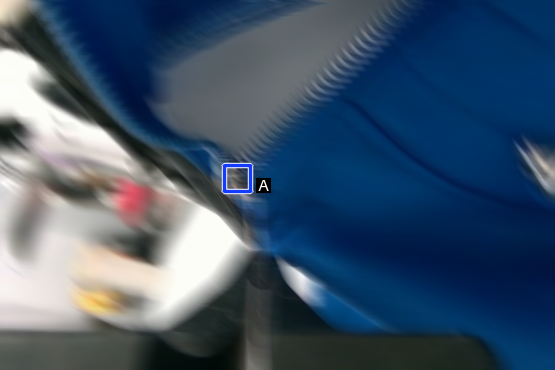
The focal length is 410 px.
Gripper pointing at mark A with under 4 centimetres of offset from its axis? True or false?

True.

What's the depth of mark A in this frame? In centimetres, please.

14.4

